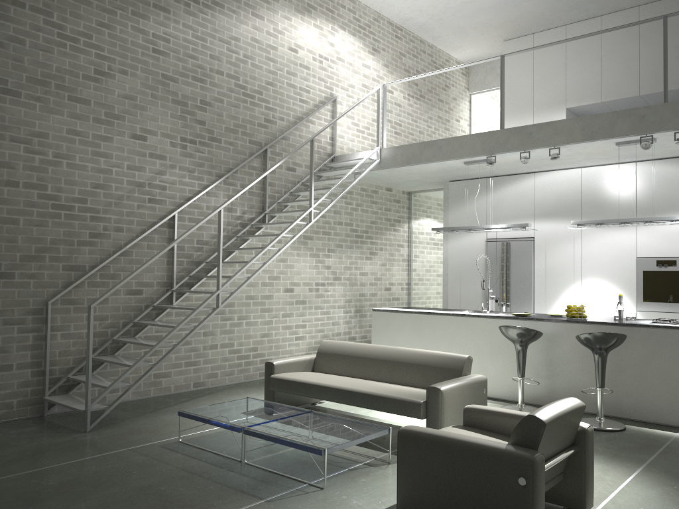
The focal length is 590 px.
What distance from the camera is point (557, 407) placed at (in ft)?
10.7

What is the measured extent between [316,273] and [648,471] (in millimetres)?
5398

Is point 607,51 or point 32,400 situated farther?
point 607,51

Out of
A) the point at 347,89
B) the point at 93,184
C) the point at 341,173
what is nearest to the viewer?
the point at 93,184

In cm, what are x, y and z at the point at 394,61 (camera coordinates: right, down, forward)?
(98, -345, 1053)

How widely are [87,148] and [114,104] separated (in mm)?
614

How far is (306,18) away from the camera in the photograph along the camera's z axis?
8.80 m

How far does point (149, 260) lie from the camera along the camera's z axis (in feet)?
18.7

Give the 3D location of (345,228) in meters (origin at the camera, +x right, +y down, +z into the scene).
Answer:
(0.09, -0.42, 9.42)

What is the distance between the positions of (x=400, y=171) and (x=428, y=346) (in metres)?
2.77

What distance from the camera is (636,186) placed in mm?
7770

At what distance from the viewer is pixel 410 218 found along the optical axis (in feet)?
35.5

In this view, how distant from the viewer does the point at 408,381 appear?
561 centimetres

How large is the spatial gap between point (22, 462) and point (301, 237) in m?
4.97

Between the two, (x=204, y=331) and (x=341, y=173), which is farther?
(x=341, y=173)

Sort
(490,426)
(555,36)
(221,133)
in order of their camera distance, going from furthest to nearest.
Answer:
1. (555,36)
2. (221,133)
3. (490,426)

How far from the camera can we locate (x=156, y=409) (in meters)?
6.15

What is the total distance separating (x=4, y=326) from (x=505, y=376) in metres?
5.29

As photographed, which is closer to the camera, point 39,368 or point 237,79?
point 39,368

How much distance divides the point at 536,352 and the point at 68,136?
18.2ft

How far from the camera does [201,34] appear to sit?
733 centimetres

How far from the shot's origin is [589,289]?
26.5 ft

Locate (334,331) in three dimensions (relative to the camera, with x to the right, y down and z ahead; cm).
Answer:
(-8, 120, 919)
